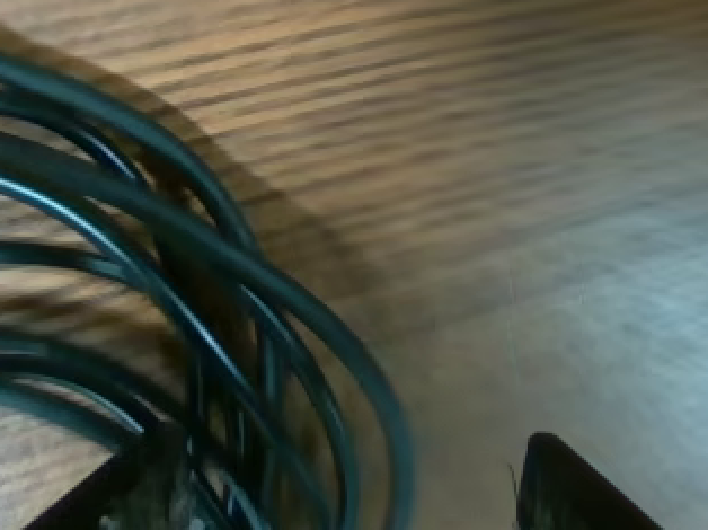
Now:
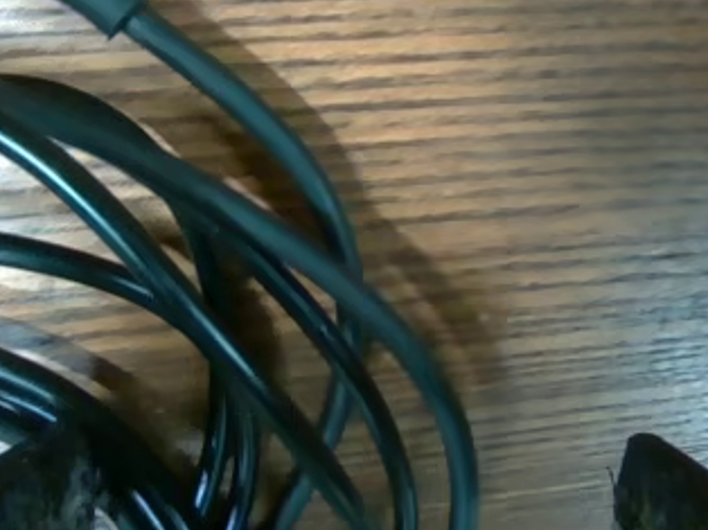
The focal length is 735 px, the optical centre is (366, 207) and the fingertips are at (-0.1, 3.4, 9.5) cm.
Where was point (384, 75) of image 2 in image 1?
[177, 78]
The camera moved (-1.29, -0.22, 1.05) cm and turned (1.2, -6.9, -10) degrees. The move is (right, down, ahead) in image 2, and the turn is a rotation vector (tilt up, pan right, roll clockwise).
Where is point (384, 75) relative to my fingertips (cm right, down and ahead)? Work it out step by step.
In image 1: (177, 78)
Lens distortion: small
Without the rotation = (177, 78) rotated by (-1.2, 6.9, 10) degrees = (292, 74)
Shift in x = 292 - 384 = -92 px
Pixels from centre = 292 - 366 = -74 px
Depth = (focal length * move right - pixels from centre * move ahead) / shift = (735 * (-1.29) - (-74) * 1.05) / (-92) = (-948.15 - (-77.7)) / (-92) = -870.45 / (-92) = 9.5 cm
Right of the camera = (x - centre x) * depth / focal length = (384 - 366) * 9.5 / 735 = 0.2 cm
Down from the camera = (y - centre y) * depth / focal length = (75 - 207) * 9.5 / 735 = -1.7 cm
From the fingertips = (right, down, depth) - fingertips = (0.2, -1.7, 9.5) - (-0.1, 3.4, 9.5) = (0.3, -5.1, 0.0) cm
Would the fingertips close on that exact spot? no
